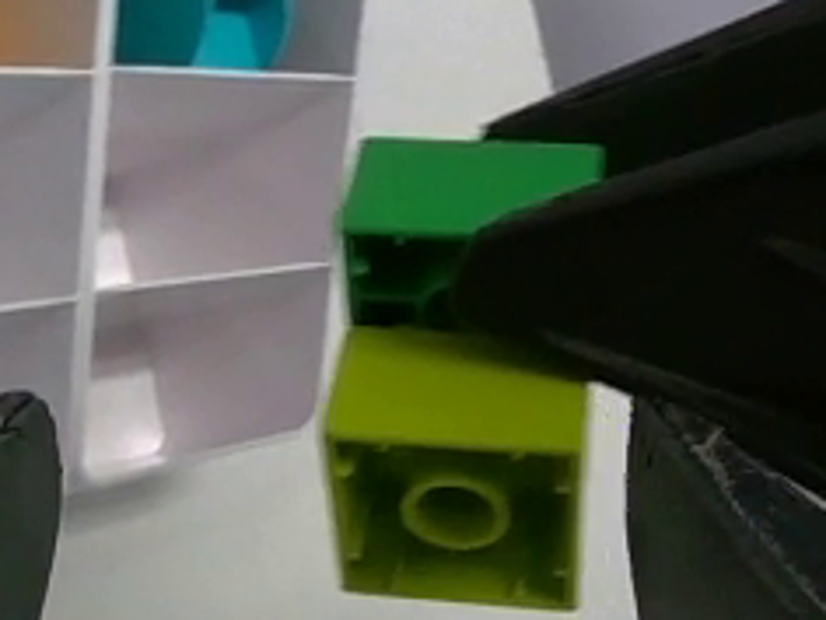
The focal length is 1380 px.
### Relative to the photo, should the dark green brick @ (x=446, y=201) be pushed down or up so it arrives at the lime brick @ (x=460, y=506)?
down

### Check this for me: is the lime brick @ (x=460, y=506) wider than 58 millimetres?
no

